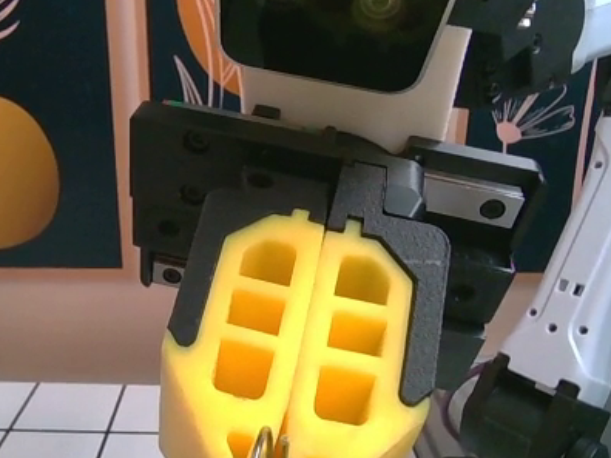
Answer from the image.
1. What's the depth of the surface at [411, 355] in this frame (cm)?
11.5
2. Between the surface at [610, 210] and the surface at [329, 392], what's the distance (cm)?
36.6
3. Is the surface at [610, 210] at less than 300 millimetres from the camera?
no
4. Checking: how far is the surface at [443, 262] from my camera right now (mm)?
127
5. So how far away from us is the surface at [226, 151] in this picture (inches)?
5.7
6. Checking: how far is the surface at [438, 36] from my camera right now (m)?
0.120
